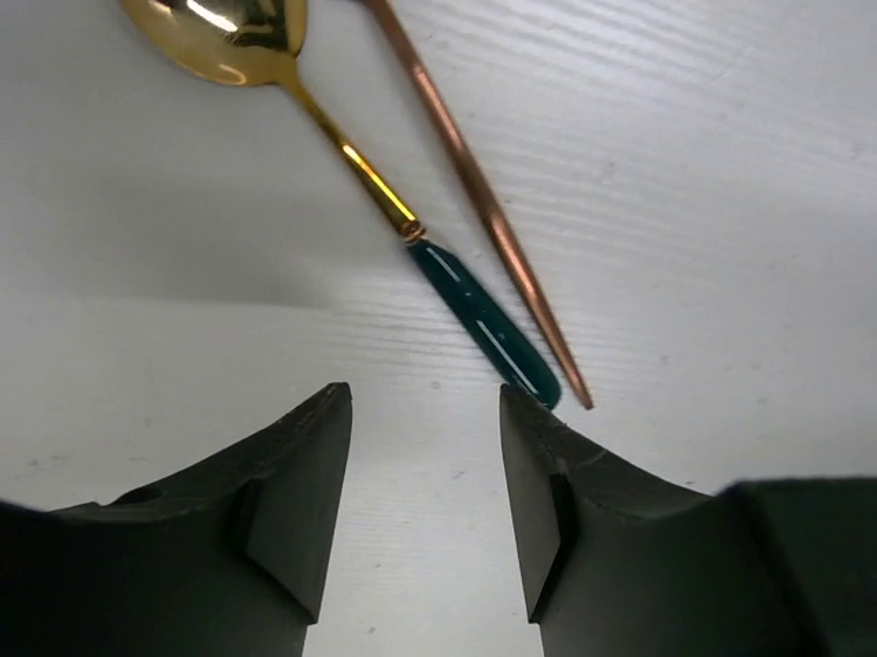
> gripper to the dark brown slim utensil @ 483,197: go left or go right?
right
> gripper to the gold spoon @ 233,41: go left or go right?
left
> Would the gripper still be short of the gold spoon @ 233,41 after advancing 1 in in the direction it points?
yes
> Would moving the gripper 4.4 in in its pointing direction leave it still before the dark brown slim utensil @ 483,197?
no
